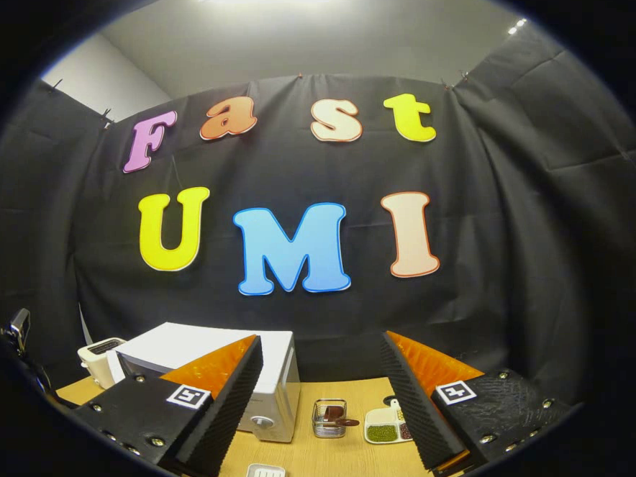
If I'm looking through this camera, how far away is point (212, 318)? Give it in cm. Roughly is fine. ~65 cm.
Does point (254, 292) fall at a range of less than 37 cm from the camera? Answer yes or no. No.
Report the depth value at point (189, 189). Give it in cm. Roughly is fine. ~68 cm.
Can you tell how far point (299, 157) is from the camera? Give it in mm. ~712 mm.
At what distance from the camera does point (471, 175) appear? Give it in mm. ~682 mm.
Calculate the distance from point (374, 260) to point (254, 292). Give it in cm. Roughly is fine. ~39 cm.
